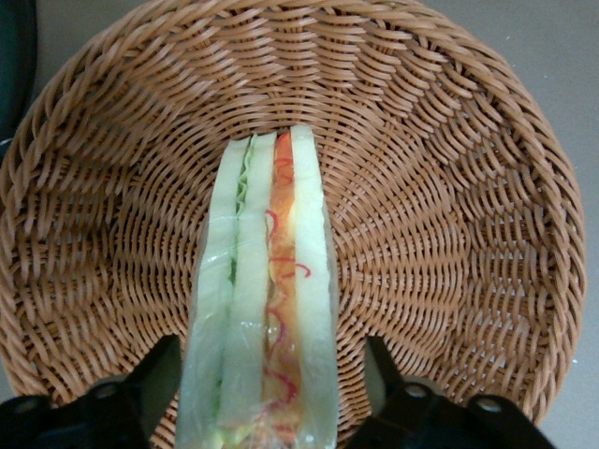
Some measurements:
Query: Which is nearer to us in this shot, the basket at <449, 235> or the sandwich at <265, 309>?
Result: That's the sandwich.
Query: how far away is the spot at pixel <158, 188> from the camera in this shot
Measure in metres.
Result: 0.212 metres.
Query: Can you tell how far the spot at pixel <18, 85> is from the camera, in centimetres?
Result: 21.2 centimetres, roughly.
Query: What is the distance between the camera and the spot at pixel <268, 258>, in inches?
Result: About 5.4 inches from the camera.
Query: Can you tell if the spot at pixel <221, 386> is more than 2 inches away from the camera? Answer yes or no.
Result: yes
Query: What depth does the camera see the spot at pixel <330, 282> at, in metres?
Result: The depth is 0.140 metres.
